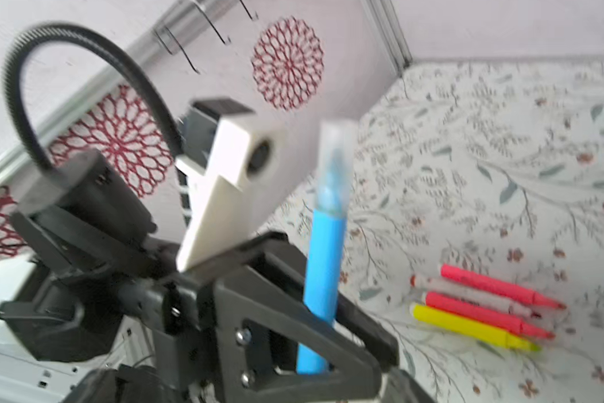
[request] In the image, going from the blue pen at (339, 131) to the red-pink pen at (457, 275), is the direction up or down?
[reply] down
[request] is the red-pink pen at (457, 275) farther from the camera than the blue pen at (339, 131) or closer? one word please
[reply] farther
[request] which way from the blue pen at (339, 131) is the gripper in the image, left or right?
[reply] left
[request] The red-pink pen at (457, 275) is where the blue pen at (339, 131) has to end up. Which way does it move, left or right?
[reply] right
